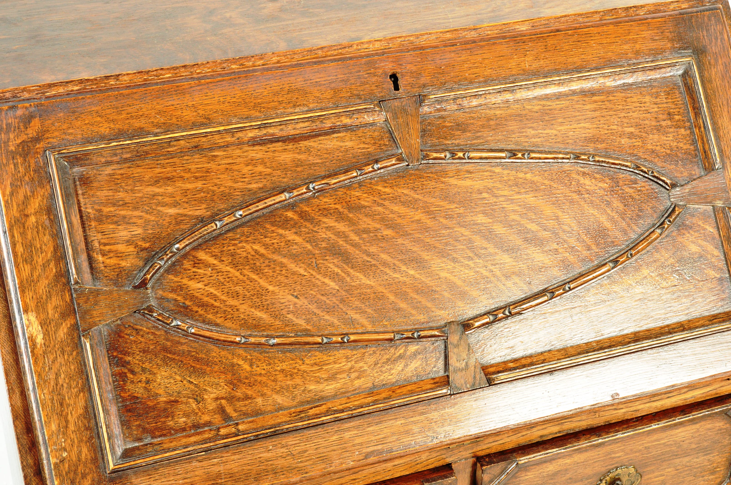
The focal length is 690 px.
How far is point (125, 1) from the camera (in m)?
0.686
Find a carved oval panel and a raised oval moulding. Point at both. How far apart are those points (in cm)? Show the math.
Carved oval panel: pixel (406, 247), depth: about 71.5 cm
Raised oval moulding: pixel (388, 171), depth: about 71.5 cm
Gap across the image: about 8.1 cm
Depth gap = 71.5 - 71.5 = 0.0 cm
Distance = sqrt(gap across the image^2 + depth gap^2) = sqrt(8.1^2 + 0.0^2) = 8.1 cm
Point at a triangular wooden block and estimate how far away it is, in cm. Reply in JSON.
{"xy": [463, 361], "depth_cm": 72.6}
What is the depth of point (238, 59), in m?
0.684
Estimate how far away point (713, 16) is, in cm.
76.0
